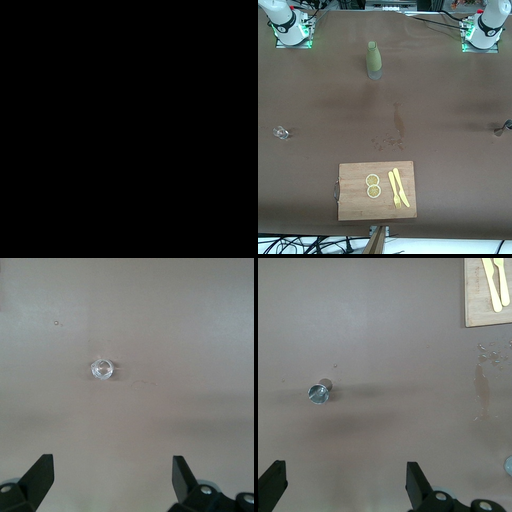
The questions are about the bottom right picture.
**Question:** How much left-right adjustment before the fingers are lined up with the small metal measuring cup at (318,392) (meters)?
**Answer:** From here, 0.093 meters to the left.

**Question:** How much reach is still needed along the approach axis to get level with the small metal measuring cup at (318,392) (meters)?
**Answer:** Looks like 0.349 meters.

